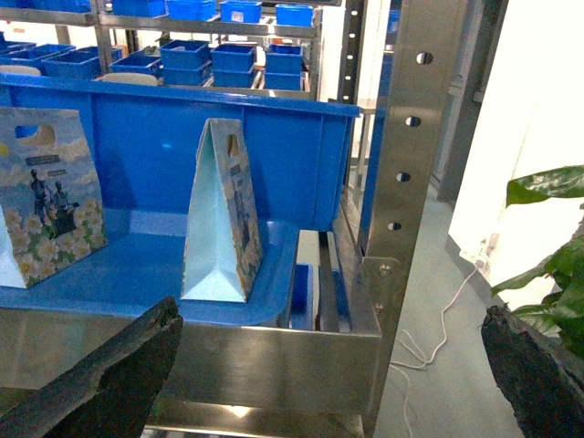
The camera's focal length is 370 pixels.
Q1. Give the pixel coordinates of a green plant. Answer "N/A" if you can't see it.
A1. <570, 266>

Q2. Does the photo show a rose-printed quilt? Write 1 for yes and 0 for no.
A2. 0

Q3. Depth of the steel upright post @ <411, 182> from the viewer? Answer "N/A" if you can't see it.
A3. around 34.9 cm

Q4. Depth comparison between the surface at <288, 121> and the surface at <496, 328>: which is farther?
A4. the surface at <288, 121>

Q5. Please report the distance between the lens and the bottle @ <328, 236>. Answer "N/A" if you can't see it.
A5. N/A

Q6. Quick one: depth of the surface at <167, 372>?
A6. around 9.5 cm

